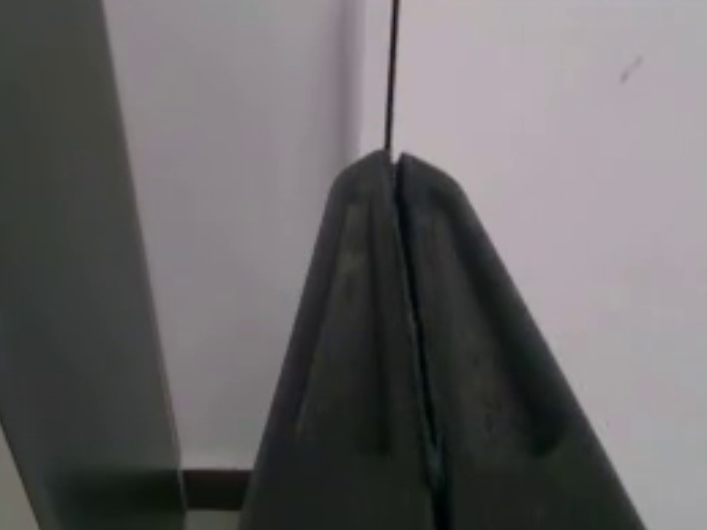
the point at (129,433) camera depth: 69.3 centimeters.
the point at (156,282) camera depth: 74.0 centimeters.
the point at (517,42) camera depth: 29.3 centimeters.
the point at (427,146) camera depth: 32.6 centimeters.
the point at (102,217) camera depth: 59.7 centimeters.
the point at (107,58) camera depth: 60.1 centimeters.
